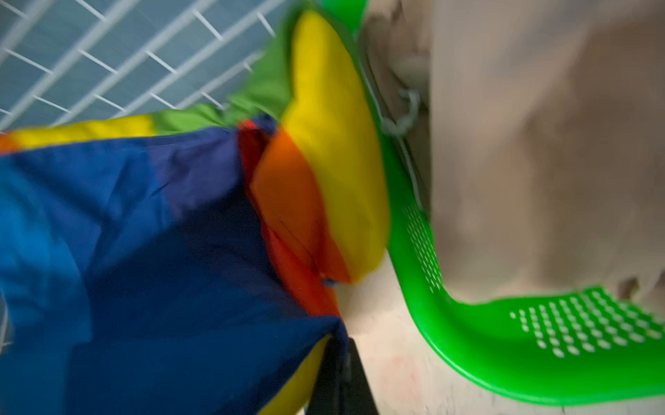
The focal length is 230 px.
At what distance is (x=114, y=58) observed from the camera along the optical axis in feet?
1.04

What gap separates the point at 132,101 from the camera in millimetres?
381

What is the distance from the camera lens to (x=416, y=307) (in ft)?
0.56

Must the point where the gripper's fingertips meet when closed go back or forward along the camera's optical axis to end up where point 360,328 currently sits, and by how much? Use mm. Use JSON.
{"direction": "forward", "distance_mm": 175}

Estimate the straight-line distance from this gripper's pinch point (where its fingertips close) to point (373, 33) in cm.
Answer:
26.0

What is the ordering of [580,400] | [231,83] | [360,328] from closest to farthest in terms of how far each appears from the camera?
[580,400], [360,328], [231,83]

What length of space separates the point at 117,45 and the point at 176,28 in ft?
0.26

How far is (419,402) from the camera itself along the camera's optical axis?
0.23m

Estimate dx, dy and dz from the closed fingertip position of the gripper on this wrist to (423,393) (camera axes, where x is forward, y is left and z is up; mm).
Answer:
(138, -87, -117)

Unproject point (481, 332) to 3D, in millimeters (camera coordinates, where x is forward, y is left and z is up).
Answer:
(157, -98, -75)

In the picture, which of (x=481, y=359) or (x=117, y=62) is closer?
(x=481, y=359)

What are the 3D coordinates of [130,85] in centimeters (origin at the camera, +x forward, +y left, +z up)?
(35.8, 31.7, 18.4)

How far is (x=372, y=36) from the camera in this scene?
0.23 meters

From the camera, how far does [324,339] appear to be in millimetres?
88

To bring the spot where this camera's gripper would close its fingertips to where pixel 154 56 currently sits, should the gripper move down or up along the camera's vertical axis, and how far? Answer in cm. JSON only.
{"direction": "up", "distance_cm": 25.7}

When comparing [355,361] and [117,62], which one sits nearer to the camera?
[355,361]

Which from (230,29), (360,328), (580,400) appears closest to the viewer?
(580,400)

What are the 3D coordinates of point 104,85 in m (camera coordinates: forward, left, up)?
(0.349, 0.346, 0.180)

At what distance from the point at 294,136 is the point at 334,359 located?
0.12 meters

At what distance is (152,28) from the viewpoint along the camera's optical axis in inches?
11.66

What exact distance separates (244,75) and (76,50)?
20.2 cm

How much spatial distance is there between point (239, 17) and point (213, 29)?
0.04 meters

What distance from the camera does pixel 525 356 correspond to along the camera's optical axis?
142 mm

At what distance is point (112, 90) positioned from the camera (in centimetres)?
35.8

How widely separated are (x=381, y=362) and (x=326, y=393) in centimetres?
22.0

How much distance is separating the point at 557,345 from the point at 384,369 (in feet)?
0.52

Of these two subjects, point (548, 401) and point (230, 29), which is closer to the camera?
point (548, 401)
